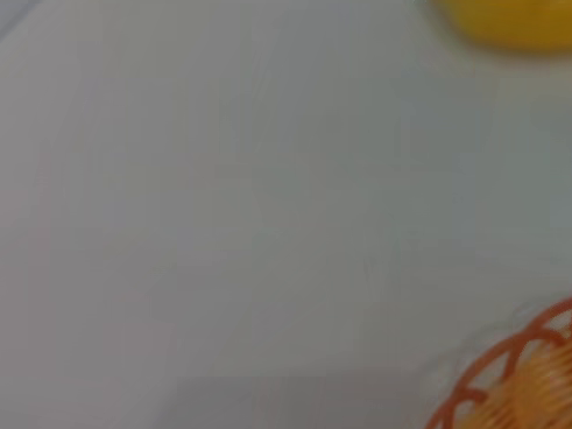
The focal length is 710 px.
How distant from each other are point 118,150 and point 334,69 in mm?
127

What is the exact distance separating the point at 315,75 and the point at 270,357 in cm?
17.5

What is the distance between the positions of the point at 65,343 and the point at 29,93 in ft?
0.57

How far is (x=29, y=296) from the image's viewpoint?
311 millimetres

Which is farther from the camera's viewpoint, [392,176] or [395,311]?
[392,176]

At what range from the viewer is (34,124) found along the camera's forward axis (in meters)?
0.39

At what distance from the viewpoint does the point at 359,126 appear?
1.197 feet

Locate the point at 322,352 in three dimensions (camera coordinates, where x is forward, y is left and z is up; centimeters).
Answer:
(28.3, -1.4, -5.5)

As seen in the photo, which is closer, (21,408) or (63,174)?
(21,408)

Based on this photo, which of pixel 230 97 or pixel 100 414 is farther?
pixel 230 97

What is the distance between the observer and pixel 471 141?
352 mm

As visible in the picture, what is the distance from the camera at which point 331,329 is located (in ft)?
0.95

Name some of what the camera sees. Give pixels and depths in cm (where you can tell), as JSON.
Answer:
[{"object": "basket", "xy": [543, 395]}, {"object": "banana", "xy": [531, 9], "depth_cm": 37.7}]

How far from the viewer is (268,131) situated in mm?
368

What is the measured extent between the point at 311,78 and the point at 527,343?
0.19 metres

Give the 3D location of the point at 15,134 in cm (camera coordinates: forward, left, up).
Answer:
(38.3, 14.8, 4.4)

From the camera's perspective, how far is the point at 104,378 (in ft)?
0.93

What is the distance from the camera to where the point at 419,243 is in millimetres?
314
